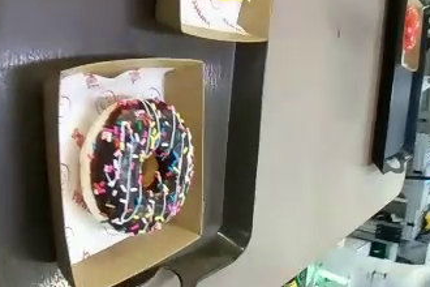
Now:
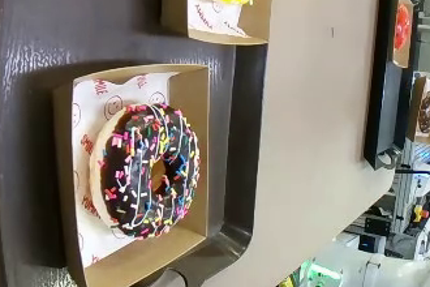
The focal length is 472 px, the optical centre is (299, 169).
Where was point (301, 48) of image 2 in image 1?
[305, 49]
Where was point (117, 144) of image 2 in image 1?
[107, 138]
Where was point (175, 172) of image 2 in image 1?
[167, 169]
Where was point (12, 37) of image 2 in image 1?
[2, 30]
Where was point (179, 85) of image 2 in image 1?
[173, 81]
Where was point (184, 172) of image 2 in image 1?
[177, 169]
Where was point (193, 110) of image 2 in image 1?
[187, 106]
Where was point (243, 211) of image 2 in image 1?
[241, 212]
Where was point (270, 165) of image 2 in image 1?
[272, 165]
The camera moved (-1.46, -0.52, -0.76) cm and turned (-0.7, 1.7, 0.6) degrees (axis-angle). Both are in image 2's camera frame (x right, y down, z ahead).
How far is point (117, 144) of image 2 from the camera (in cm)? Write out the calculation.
In image 1: (107, 138)
Lens distortion: too large to triangulate
Estimated depth ≈ 27.8 cm
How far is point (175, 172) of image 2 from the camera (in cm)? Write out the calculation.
In image 1: (167, 169)
Lens distortion: too large to triangulate
Estimated depth ≈ 32.8 cm
